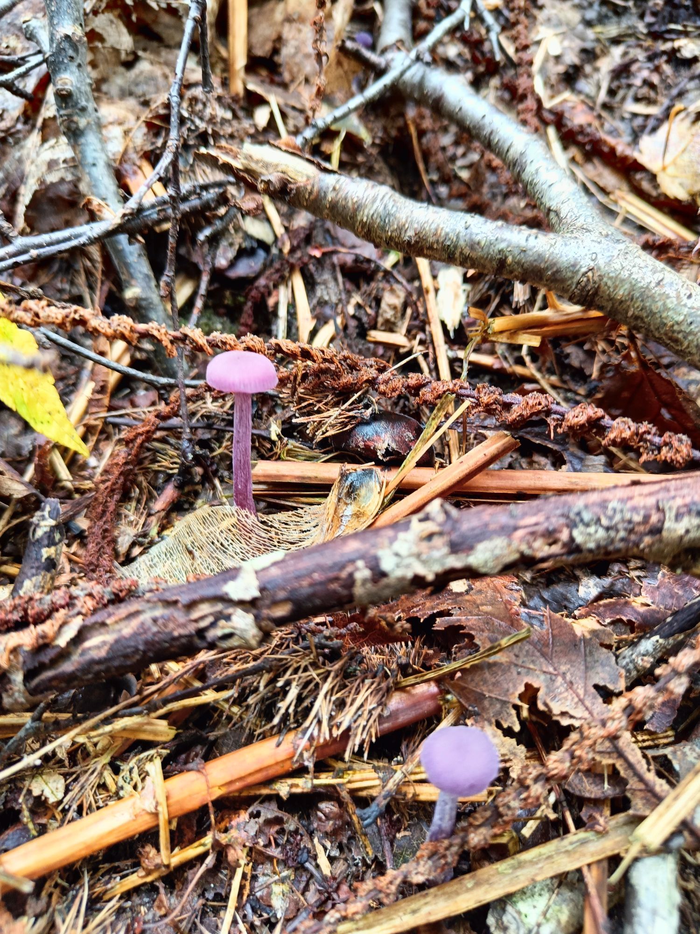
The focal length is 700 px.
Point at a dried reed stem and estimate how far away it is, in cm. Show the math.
Pixel: (465, 486)
Edge pixels: (253, 471), (689, 479)
Apparent span = √((689 − 253)² + (479 − 471)²) = 436 px
Real span ≈ 13.0 cm
Distance from the camera = focal length × real span ÷ apparent span = 700 × 13.0 ÷ 436 = 20.9 cm
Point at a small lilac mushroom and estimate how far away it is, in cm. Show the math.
Pixel: (241, 385)
Edge pixels: (240, 350), (243, 507)
Apparent span = √((243 − 240)² + (507 − 350)²) = 157 px
Real span ≈ 4.3 cm
Distance from the camera = focal length × real span ÷ apparent span = 700 × 4.3 ÷ 157 = 19.2 cm
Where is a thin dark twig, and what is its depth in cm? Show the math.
Pixel: (175, 205)
Edge pixels: (183, 467), (194, 0)
Apparent span = √((194 − 183)² + (467 − 0)²) = 467 px
Real span ≈ 13.9 cm
Distance from the camera = focal length × real span ÷ apparent span = 700 × 13.9 ÷ 467 = 20.8 cm
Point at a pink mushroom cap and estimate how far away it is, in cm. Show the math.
Pixel: (460, 760)
Edge pixels: (421, 747), (497, 772)
Apparent span = √((497 − 421)² + (772 − 747)²) = 80 px
Real span ≈ 1.7 cm
Distance from the camera = focal length × real span ÷ apparent span = 700 × 1.7 ÷ 80 = 14.9 cm
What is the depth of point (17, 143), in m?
0.250
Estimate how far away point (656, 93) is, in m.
0.294
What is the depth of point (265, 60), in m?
0.287
